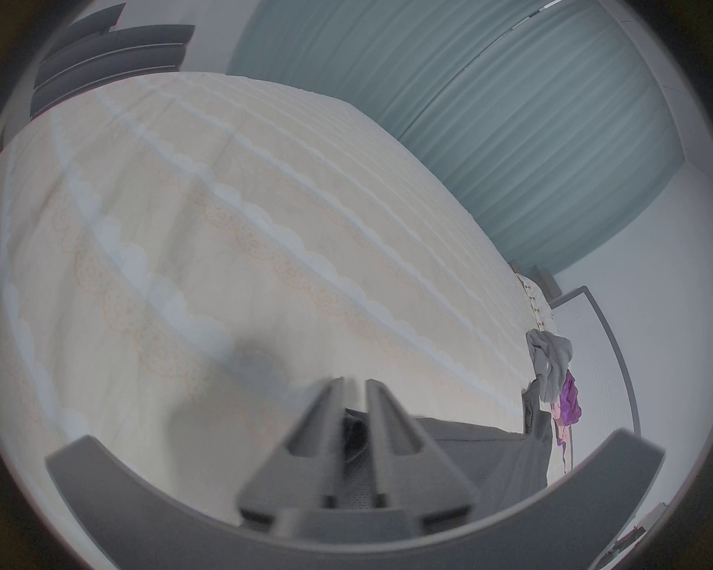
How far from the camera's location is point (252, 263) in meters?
0.104

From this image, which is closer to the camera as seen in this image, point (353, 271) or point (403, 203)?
point (353, 271)

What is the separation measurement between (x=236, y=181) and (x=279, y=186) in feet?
0.120

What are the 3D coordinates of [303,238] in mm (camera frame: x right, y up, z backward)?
(-38, 34, -137)

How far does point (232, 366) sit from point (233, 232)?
7.8 centimetres

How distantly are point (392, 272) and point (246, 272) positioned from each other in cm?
12.8

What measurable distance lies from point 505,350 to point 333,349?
35.0cm

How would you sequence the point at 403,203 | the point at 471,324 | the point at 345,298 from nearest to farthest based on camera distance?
the point at 345,298, the point at 471,324, the point at 403,203

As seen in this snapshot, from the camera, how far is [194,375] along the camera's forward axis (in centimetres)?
6.3

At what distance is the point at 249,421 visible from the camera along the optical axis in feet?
0.221

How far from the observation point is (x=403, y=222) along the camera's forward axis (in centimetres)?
26.2

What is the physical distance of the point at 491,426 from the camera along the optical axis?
0.163 m

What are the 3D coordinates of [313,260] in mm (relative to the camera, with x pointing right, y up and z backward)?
(-29, 17, -133)

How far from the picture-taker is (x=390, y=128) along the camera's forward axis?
1045mm

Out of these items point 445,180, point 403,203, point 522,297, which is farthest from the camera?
point 445,180

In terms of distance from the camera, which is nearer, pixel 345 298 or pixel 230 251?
pixel 230 251

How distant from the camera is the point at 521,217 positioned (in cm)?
112.2

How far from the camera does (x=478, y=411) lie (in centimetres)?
16.1

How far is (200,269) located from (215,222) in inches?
1.39

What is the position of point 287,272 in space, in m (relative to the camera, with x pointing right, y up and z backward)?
(-0.042, 0.008, -0.116)

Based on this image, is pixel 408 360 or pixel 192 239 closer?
pixel 192 239

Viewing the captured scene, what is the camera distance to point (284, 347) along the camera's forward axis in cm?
9.4

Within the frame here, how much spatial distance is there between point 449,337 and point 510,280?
0.846 metres
